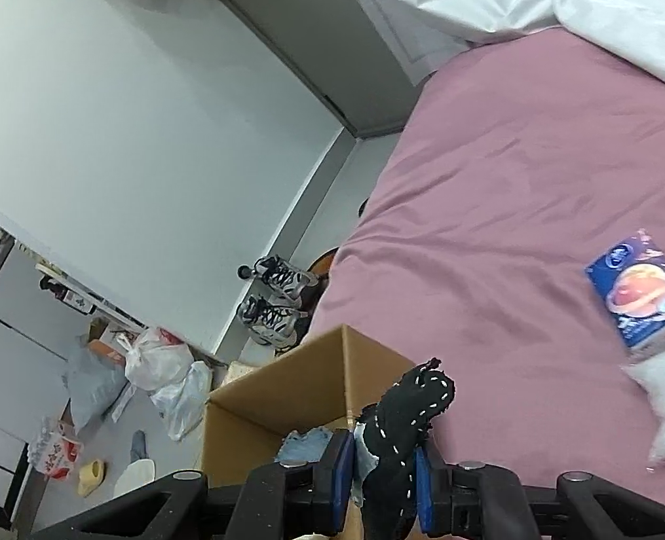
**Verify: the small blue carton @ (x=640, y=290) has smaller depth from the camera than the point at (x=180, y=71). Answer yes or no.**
Yes

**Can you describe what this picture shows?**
A black gripper holds a dark piece of fabric near an open cardboard box beside a bed, with shoes and plastic bags along the wall in the background.

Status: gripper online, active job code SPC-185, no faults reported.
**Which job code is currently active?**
SPC-185

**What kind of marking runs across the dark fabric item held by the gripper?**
White dashed lines

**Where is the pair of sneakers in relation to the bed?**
The sneakers are beside the bed, between it and the wall.

